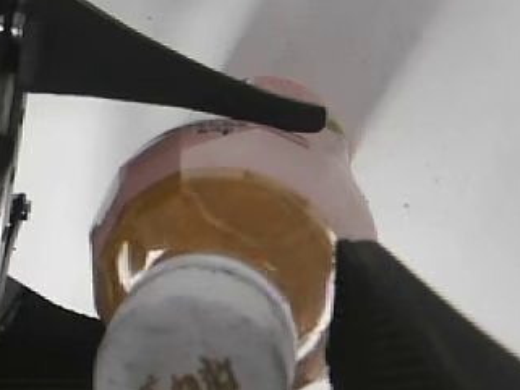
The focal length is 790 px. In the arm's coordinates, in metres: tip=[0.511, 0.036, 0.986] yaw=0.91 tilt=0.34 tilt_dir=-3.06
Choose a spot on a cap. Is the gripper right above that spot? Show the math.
Cap: pixel (198, 369)
Spot straight below the gripper: (159, 303)
Error right in the picture ≈ 0.008 m
Error up in the picture ≈ -0.008 m
Picture right, in the arm's axes = (cos(yaw), sin(yaw)) = (cos(0.91), sin(0.91)) = (0.614, 0.790)
Picture up, in the arm's axes = (-sin(yaw), cos(yaw)) = (-0.790, 0.614)
Move = error right × picture right + error up × picture up = 0.008 × (0.614, 0.790) + (-0.008) × (-0.790, 0.614) = (0.011, 0.001) m
Goal = tip + move = (0.511, 0.036) + (0.011, 0.001) = (0.522, 0.037) m
Distance to move = √(0.011² + 0.001²) = 0.011 m
Lined up (within 0.02 m)? 0.011 < 0.02, so yes
